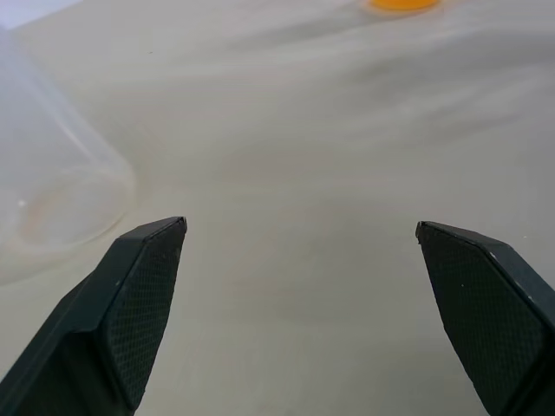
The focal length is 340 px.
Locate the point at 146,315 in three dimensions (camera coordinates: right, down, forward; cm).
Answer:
(-2.7, 2.2, 7.1)

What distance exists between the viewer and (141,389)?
7.0cm

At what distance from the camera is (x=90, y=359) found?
57 mm

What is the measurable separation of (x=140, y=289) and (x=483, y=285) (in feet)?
0.231

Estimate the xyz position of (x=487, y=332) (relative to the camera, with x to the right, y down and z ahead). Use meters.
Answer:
(0.043, 0.025, 0.069)

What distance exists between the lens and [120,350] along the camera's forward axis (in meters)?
0.061

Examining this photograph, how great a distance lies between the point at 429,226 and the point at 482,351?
35mm

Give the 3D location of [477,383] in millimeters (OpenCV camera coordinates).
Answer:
(43, 37, 72)

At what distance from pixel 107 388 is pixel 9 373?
16mm

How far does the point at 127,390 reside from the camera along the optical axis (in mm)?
64

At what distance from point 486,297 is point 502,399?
0.75 inches

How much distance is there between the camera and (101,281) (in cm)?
6.3

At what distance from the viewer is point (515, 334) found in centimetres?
6.2

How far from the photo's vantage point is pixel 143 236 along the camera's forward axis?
0.252ft

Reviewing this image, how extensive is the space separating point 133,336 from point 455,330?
0.072m

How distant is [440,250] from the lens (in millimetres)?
90

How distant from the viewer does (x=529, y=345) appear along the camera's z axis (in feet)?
0.193
